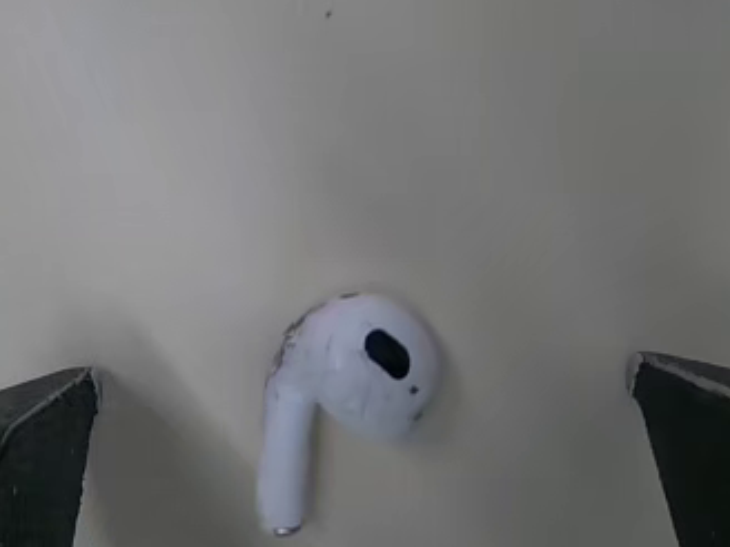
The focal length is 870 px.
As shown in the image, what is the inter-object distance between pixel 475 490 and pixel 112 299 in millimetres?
49

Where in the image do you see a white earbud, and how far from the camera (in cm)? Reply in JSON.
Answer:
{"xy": [334, 401], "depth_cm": 9.9}

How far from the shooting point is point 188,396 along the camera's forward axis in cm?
10.2

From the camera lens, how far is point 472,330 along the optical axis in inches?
4.02

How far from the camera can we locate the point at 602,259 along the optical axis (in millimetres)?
102

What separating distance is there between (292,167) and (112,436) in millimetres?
39

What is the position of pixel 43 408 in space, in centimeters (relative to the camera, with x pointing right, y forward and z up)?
(-3.1, 8.1, -1.3)

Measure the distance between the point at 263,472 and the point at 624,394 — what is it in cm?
4.4

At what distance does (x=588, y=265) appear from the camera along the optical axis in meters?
0.102

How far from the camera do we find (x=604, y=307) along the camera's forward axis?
10.3 centimetres

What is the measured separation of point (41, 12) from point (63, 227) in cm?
2.5

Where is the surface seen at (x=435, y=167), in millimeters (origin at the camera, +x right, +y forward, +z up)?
(8, 100, 12)

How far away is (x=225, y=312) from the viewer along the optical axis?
101 mm

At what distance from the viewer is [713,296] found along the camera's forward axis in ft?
0.341

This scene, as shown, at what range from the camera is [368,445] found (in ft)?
0.340
